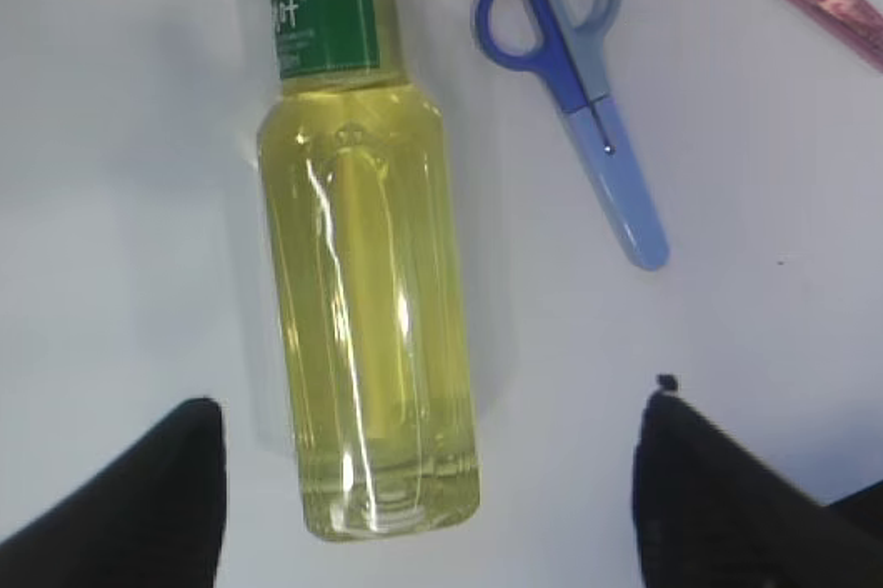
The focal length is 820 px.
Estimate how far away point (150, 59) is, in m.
0.290
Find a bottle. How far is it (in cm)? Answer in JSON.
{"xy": [352, 144], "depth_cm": 24.6}
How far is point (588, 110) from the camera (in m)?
0.300
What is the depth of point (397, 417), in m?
0.261
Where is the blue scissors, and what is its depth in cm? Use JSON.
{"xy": [567, 60], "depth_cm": 29.7}
